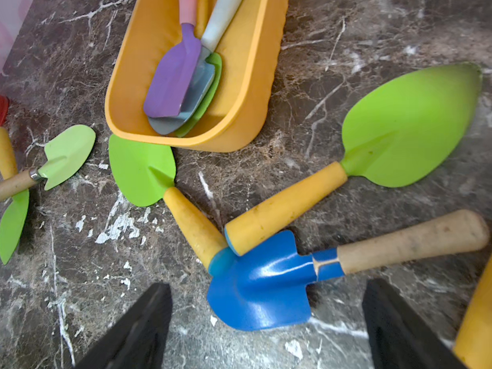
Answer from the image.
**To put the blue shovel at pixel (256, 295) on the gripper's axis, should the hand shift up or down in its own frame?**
down

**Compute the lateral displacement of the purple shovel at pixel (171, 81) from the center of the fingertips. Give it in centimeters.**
left by 10 cm

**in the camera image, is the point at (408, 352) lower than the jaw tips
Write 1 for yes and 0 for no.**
1

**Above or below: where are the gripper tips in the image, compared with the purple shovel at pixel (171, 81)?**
below

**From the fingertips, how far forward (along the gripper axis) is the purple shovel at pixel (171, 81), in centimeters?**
approx. 22 cm

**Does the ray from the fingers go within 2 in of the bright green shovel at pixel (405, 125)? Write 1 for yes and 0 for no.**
0

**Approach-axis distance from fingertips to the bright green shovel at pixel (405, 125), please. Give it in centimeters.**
approx. 13 cm

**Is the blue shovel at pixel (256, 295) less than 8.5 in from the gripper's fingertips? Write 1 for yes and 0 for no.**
1

